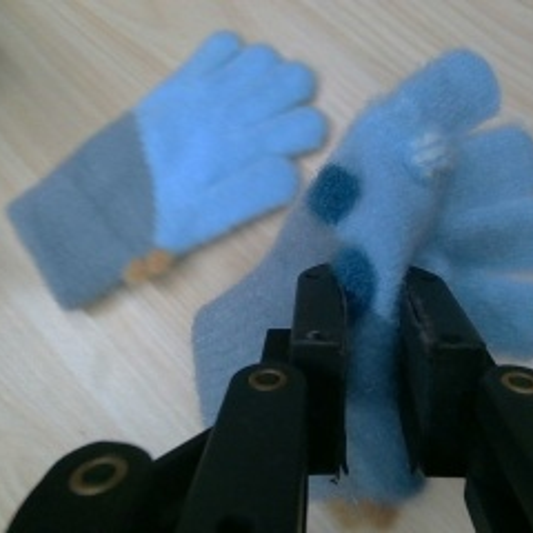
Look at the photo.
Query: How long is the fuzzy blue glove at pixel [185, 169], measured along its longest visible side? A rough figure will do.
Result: 14 cm
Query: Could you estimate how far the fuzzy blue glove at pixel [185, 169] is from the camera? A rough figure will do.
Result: 19 cm
